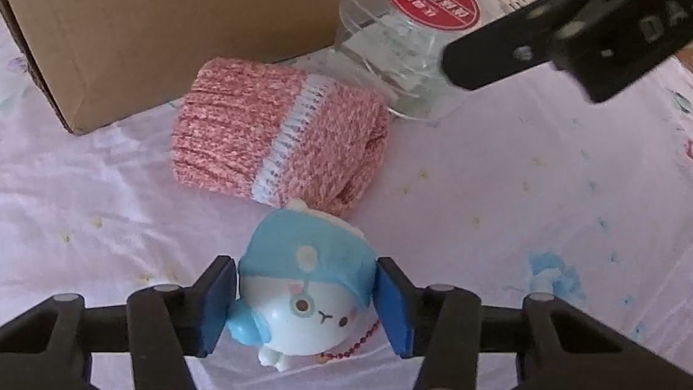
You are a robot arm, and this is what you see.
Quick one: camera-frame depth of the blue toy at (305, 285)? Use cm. 12.7 cm
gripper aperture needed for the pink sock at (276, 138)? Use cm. 6.0 cm
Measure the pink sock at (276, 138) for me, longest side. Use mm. 89 mm
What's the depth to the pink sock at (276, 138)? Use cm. 17.8 cm
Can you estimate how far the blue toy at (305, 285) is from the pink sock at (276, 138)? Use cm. 6.8 cm
